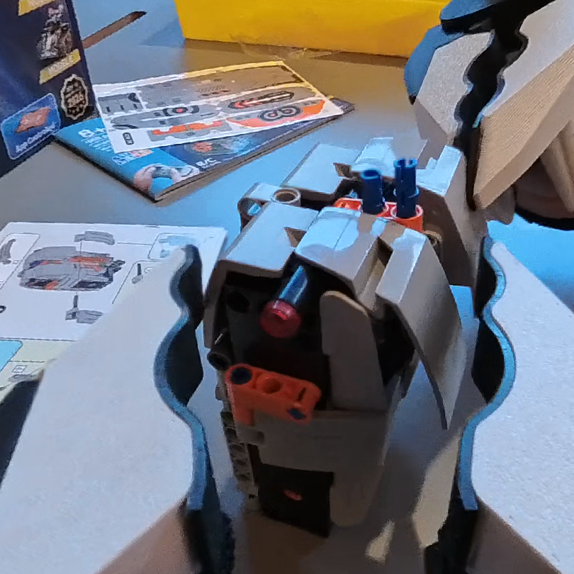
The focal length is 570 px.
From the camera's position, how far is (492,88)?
20.2 centimetres

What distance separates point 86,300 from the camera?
288mm

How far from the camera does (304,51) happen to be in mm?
551

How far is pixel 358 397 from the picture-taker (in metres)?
0.137

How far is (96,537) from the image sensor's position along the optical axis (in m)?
0.070

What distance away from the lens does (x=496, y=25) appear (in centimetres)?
21.9

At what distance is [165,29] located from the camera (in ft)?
2.034
